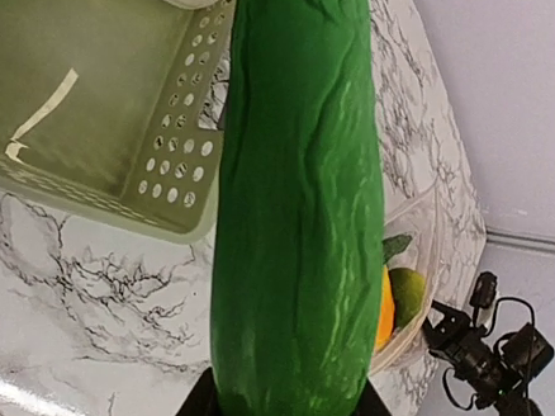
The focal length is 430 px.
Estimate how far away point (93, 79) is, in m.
0.25
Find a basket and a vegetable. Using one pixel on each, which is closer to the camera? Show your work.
Basket: at (57, 89), depth ≈ 22.9 cm
Vegetable: at (299, 230), depth ≈ 6.2 cm
Compare the depths: 6.2 < 22.9
Answer: vegetable
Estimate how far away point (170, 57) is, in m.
0.28
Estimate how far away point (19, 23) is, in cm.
20.6
